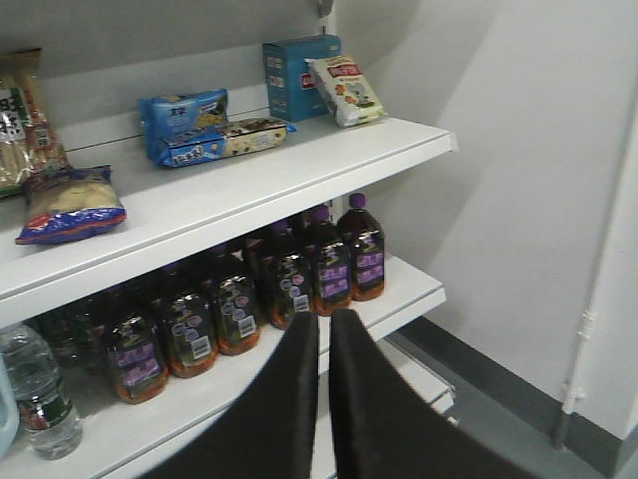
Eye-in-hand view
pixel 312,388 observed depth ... 88 millimeters
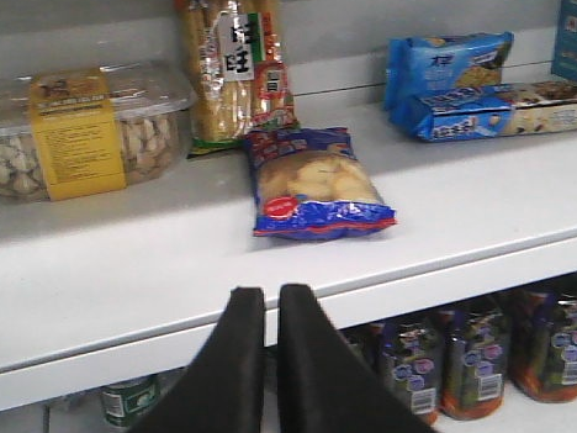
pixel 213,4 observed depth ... 637 millimeters
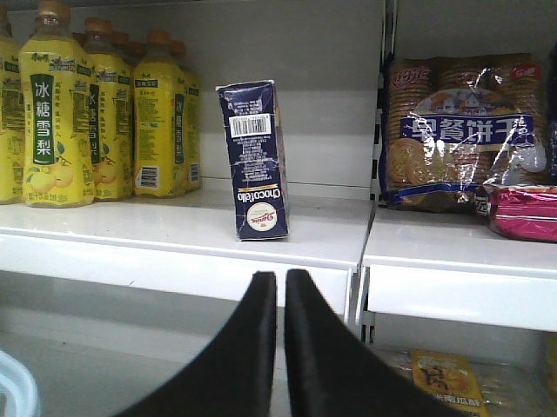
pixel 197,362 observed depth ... 74 millimeters
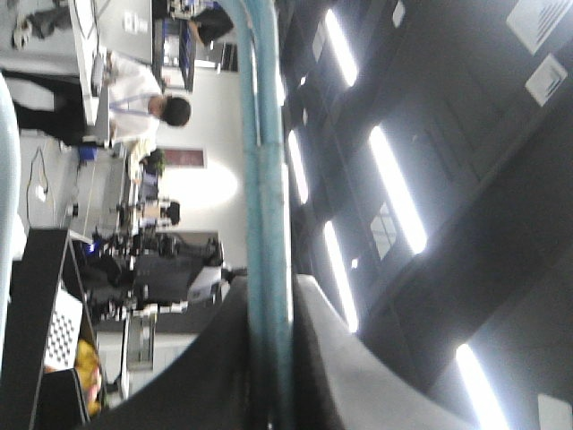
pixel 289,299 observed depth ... 104 millimeters
